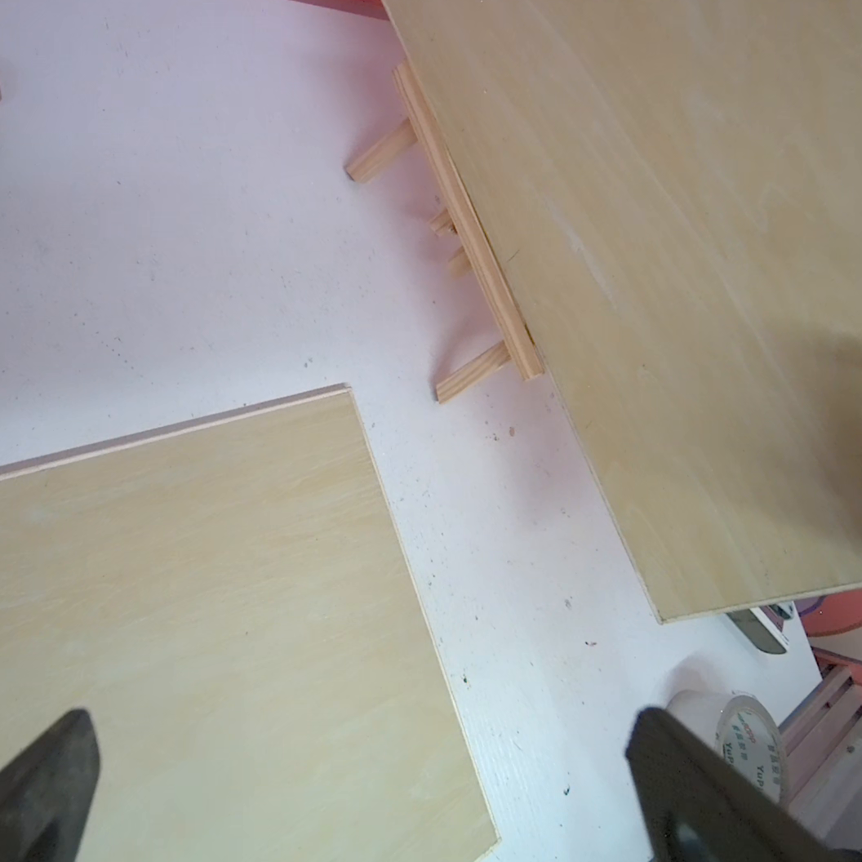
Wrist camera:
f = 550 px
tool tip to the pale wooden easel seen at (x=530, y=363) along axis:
29.1 centimetres
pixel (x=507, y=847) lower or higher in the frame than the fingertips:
Lower
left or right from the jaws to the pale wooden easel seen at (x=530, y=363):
Right
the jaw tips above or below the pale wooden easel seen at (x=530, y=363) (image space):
Below
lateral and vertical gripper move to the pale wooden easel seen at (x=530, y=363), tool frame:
Right: 11.6 centimetres / down: 4.2 centimetres
